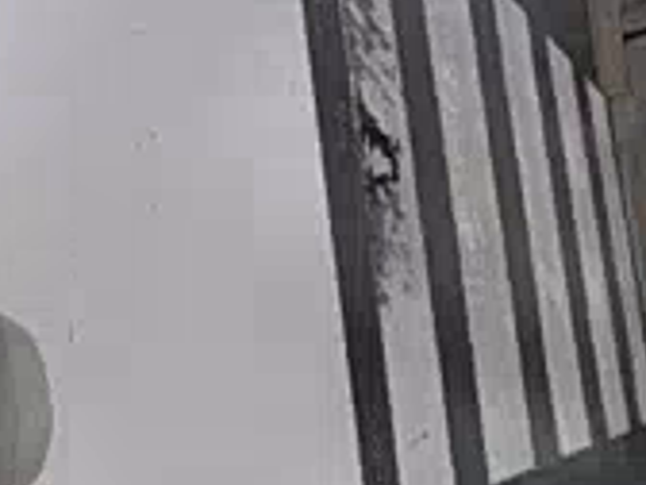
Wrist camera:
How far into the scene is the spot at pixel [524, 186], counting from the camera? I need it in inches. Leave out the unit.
162.3
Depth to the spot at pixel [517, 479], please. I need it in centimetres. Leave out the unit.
329.2
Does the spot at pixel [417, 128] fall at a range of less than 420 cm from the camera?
Yes
